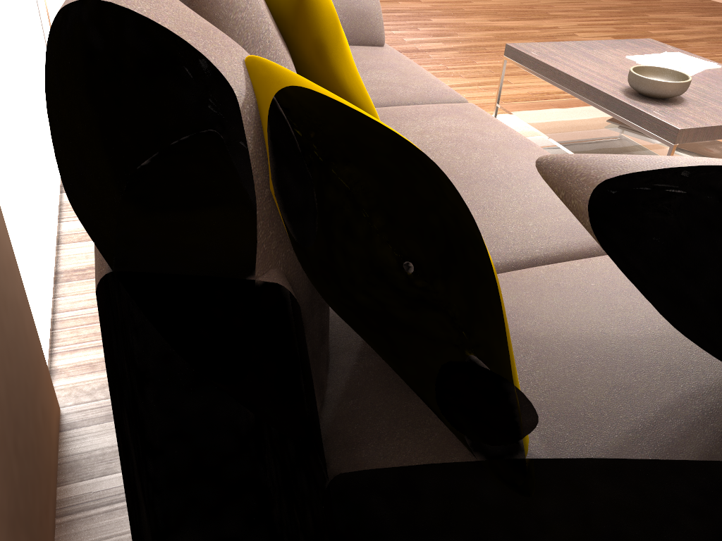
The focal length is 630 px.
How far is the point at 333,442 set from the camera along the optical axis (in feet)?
2.98

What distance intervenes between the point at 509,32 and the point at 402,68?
3.65m

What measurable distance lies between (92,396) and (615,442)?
53.1 inches

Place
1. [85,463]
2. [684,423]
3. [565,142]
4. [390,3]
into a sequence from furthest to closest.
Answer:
[390,3], [565,142], [85,463], [684,423]

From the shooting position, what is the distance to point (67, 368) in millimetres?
1770

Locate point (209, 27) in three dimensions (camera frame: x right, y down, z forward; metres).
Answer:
(-0.25, -0.40, 1.04)

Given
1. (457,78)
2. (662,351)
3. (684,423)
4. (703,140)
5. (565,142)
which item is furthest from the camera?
(457,78)

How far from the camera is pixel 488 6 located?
660 centimetres

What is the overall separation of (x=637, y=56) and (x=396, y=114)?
1.49m

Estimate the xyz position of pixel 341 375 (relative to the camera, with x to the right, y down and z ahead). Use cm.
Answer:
(-3, 17, 102)

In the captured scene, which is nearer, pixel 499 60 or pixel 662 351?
pixel 662 351

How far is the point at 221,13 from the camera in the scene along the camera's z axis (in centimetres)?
129

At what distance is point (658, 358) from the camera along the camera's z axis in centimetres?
104

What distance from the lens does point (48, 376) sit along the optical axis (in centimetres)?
155

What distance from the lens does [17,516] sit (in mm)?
1078

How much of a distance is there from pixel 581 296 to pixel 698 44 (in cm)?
559

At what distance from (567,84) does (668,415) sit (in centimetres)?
194

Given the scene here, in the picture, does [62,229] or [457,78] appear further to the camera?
[457,78]

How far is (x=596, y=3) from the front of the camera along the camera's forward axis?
714cm

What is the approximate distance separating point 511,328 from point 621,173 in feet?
1.15

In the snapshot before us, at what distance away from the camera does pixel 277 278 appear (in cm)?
88

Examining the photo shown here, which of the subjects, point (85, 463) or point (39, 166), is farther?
point (39, 166)

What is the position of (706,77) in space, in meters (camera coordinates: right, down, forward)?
(1.46, -0.82, 2.64)
